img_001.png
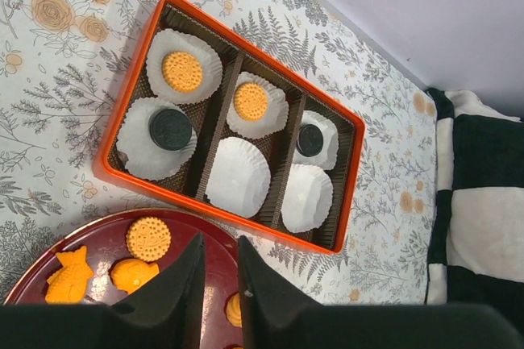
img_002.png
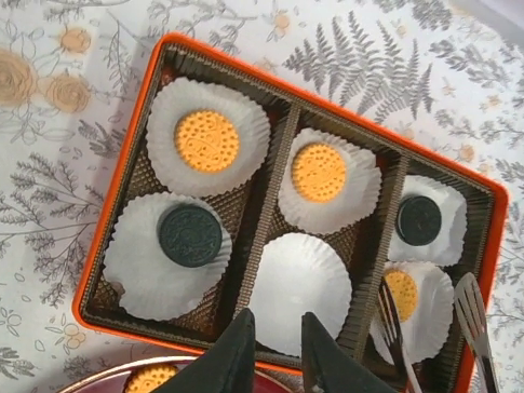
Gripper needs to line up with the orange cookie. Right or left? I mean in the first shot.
Left.
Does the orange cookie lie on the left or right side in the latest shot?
Right.
